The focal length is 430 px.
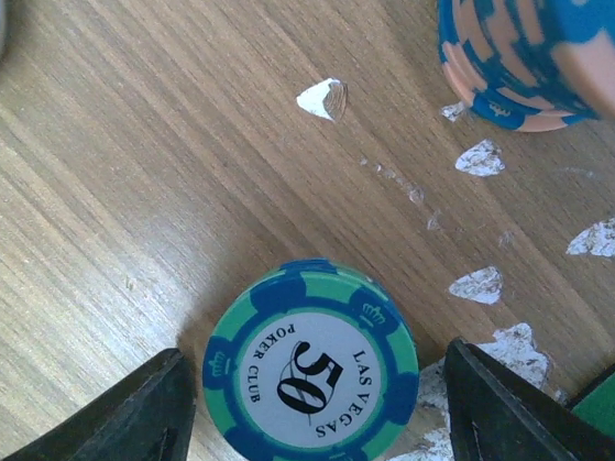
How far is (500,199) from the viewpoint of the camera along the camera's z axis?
9.0 centimetres

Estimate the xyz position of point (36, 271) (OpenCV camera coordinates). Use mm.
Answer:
(-60, 9, 96)

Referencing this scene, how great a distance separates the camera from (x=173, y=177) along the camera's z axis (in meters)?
0.092

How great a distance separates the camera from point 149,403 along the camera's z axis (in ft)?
0.234

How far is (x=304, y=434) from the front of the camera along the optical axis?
0.264 feet

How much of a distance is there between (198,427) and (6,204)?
2.57 inches

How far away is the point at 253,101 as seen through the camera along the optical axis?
0.089m

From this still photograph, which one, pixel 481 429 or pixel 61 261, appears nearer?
pixel 481 429

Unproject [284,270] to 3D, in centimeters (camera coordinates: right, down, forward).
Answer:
(-0.4, 0.8, 8.3)

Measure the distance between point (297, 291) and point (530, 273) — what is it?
53 millimetres

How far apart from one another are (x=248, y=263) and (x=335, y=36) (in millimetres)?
50

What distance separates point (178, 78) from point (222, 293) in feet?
0.152

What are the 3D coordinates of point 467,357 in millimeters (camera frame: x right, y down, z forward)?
(31, 24, 82)

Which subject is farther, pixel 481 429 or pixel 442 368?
pixel 442 368

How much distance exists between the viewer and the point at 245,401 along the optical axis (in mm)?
80

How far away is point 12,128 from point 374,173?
0.252 feet

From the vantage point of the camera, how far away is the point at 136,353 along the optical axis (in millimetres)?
98

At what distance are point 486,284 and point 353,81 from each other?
2.04 inches

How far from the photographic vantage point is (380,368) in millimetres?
78

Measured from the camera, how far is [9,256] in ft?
0.313
